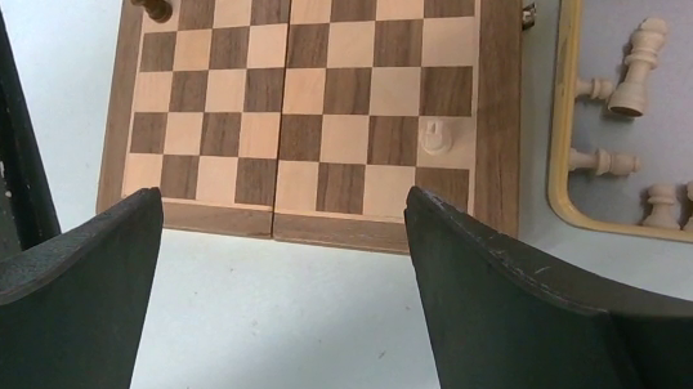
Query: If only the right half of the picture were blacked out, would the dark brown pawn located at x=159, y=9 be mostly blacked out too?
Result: no
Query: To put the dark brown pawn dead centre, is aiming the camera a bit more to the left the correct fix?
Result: yes
